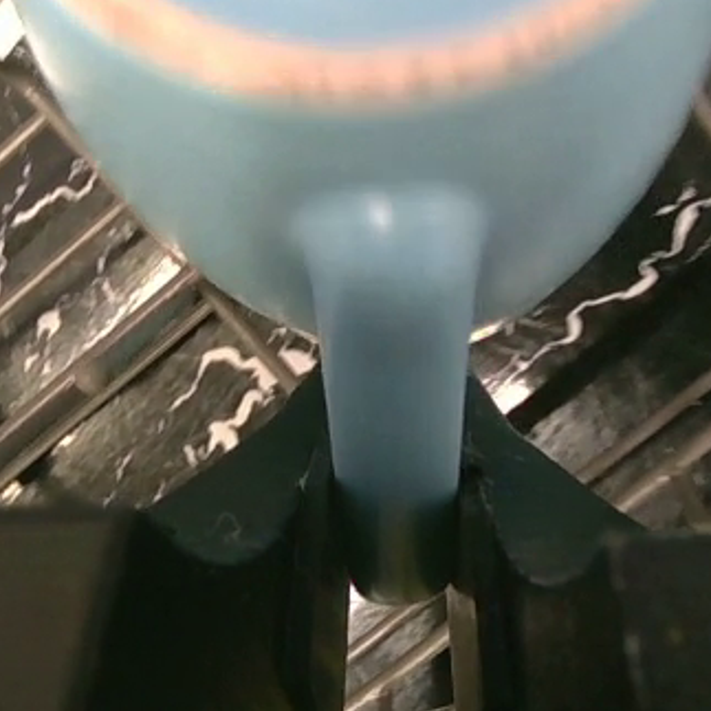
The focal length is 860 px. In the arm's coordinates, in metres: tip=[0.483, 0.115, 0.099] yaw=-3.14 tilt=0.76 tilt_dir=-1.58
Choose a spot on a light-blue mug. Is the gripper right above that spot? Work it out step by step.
Light-blue mug: pixel (373, 7)
Spot straight below the gripper: (401, 385)
Offset right in the picture ≈ -0.004 m
Offset up in the picture ≈ 0.049 m
Picture right, in the arm's axes = (cos(yaw), sin(yaw)) = (cos(-3.14), sin(-3.14)) = (-1.000, -0.002)
Picture up, in the arm's axes = (-sin(yaw), cos(yaw)) = (0.002, -1.000)
Move = offset right × picture right + offset up × picture up = -0.004 × (-1.000, -0.002) + 0.049 × (0.002, -1.000) = (0.004, -0.049) m
New position = tip + move = (0.483, 0.115) + (0.004, -0.049) = (0.487, 0.066) m
Length of the move = √(0.004² + (-0.049)²) = 0.049 m
Lined up (within 0.02 m)? 0.049 ≥ 0.02, so no
